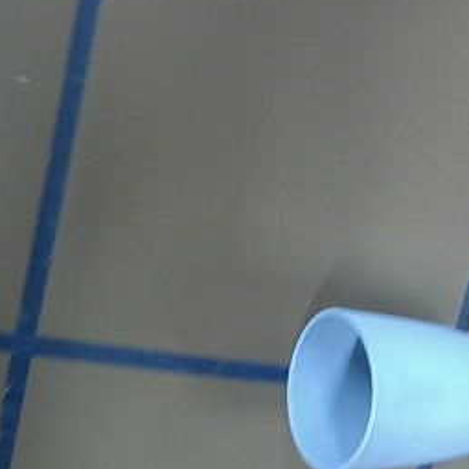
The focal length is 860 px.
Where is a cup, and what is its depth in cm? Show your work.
Position in the image: (388, 392)
Endpoints: (405, 319), (405, 466)
Size in pixels = 466 - 319 = 147 px
Real size ≈ 7.3 cm
Distance from the camera = focal length × real size / size in pixels = 860 × 7.3 / 147 = 42.7 cm
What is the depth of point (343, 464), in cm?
41.8
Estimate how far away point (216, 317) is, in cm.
43.2
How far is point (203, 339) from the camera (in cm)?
43.3
